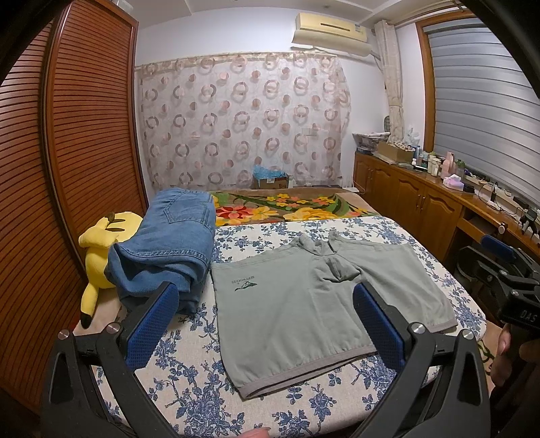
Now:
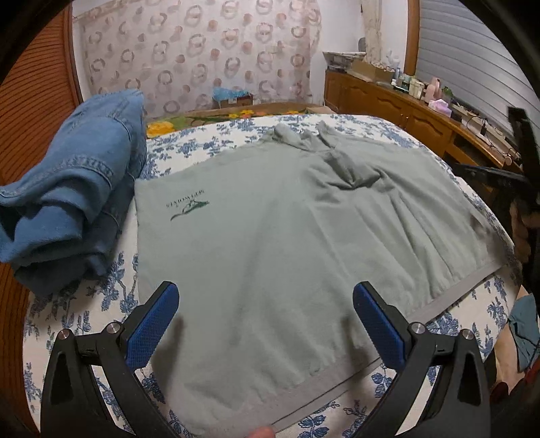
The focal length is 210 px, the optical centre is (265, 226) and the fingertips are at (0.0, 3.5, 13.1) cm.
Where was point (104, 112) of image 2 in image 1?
[196, 217]
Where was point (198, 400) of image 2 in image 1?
[242, 372]
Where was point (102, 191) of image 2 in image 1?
[204, 270]
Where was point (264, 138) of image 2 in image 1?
[292, 243]
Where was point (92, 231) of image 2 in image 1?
[192, 289]
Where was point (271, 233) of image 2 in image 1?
[288, 304]
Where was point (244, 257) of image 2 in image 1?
[273, 314]
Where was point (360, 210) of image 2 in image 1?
[339, 295]
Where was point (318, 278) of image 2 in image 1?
[307, 326]
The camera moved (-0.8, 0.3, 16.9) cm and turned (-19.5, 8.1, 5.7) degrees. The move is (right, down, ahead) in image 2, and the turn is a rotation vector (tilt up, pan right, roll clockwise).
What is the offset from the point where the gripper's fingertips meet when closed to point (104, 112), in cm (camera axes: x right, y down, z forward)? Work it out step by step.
Same point in image 1: (196, 217)
Lens distortion: too large to triangulate
Depth ≈ 14.1 cm
Right of the camera ≈ -16.2 cm
Down from the camera ≈ -11.6 cm
From the fingertips = (right, down, depth) − fingertips = (-16.2, -11.6, 14.1) − (0.0, 3.5, 13.1) = (-16.2, -15.1, 1.0) cm
Between the fingers? no
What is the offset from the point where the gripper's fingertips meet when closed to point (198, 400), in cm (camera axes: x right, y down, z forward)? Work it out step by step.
Same point in image 1: (242, 372)
Lens distortion: noticeable, but triangulation still works here
Corrected for the turn = (242, 372) rotated by (19.5, -8.1, -5.7) degrees = (227, 288)
Disparity in y = 288 − 400 = -112 px
Pixels from centre = 288 − 226 = 62 px
Depth = (focal length × move down − pixels from centre × move ahead) ÷ disparity = (210 × 0.3 − 62 × 16.9) ÷ (-112) = (63 − 1047.8) ÷ (-112) = -984.8 ÷ (-112) = 8.8 cm
Right of the camera ≈ -4.0 cm
Down from the camera ≈ 10.4 cm
From the fingertips = (right, down, depth) − fingertips = (-4.0, 10.4, 8.8) − (0.0, 3.5, 13.1) = (-4.0, 6.9, -4.3) cm
Between the fingers? no
